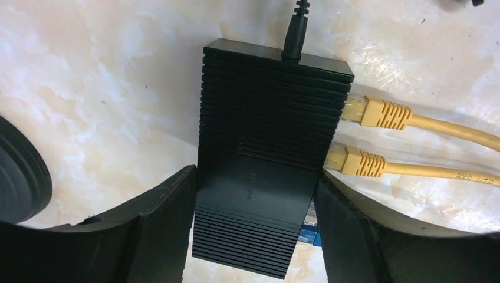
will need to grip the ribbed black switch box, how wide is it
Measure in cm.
6.3 centimetres
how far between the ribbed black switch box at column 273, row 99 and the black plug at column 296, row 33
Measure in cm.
2.9 centimetres
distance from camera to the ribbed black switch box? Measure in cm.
11.4 centimetres
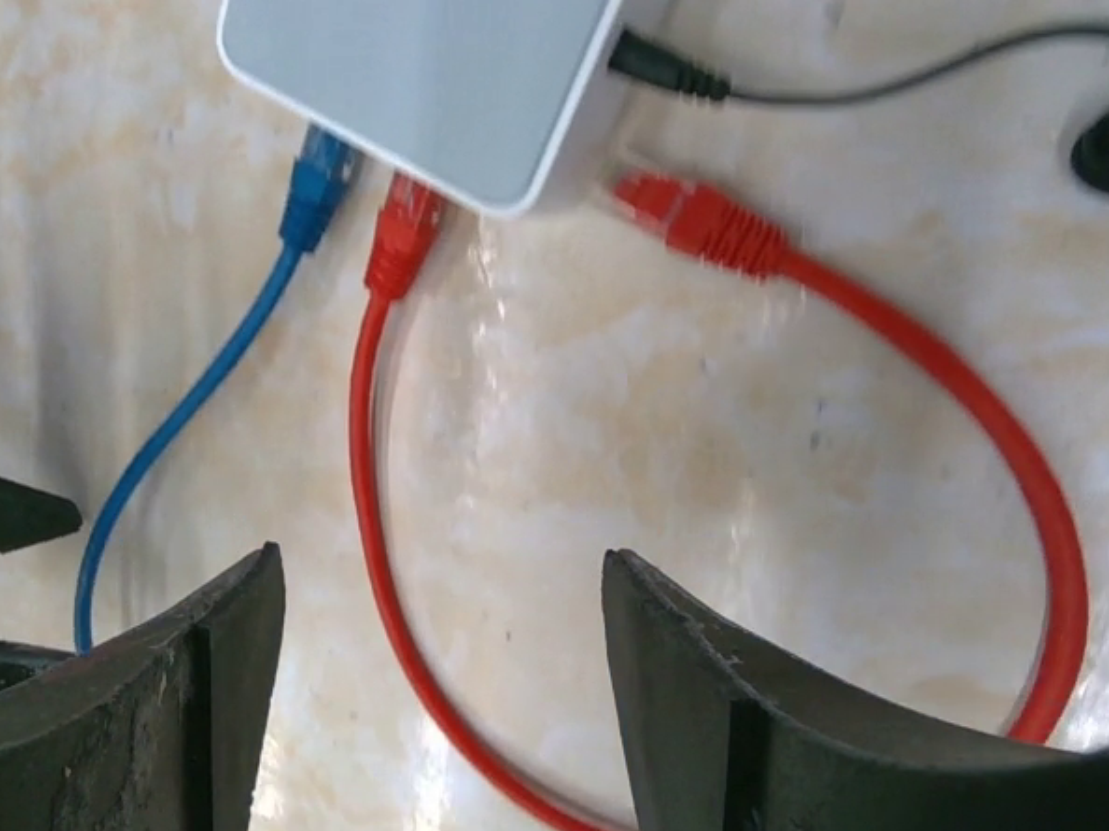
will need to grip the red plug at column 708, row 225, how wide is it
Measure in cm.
1.4 centimetres
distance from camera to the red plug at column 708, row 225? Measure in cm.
16.5 centimetres
